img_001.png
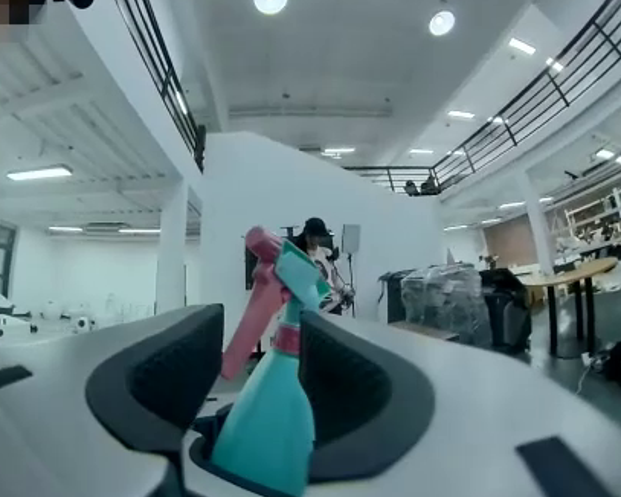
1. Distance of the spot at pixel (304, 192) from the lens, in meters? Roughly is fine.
approx. 3.3 meters
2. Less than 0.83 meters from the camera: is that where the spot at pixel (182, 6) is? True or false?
false
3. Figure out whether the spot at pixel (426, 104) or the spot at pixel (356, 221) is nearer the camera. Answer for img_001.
the spot at pixel (356, 221)
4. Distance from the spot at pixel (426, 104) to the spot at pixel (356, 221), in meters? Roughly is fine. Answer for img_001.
approx. 4.4 meters
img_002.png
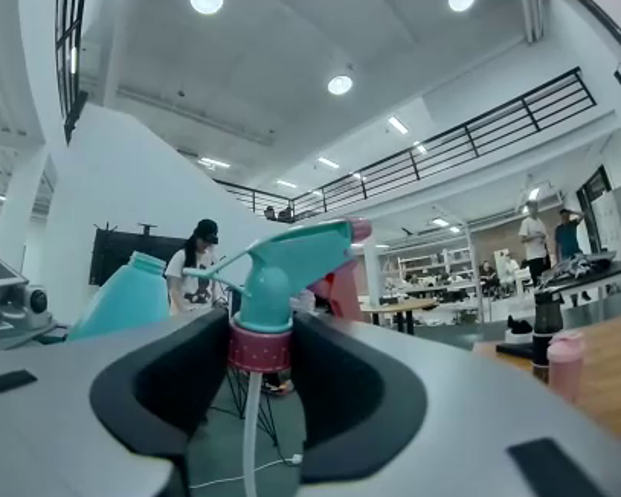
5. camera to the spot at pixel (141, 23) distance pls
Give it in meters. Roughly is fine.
approx. 2.1 meters
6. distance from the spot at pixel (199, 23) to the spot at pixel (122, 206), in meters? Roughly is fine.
approx. 3.5 meters
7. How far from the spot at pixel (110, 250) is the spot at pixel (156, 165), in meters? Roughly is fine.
approx. 1.4 meters
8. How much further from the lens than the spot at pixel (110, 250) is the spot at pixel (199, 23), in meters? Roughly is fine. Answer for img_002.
approx. 0.5 meters
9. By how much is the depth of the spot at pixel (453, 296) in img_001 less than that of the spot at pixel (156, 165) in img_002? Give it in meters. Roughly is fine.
0.7 meters
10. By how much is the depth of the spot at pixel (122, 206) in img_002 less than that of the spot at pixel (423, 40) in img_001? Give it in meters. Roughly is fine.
1.1 meters
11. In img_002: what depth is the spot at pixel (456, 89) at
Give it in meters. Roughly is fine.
approx. 3.8 meters
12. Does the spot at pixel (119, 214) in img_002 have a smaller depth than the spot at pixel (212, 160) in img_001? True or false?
true
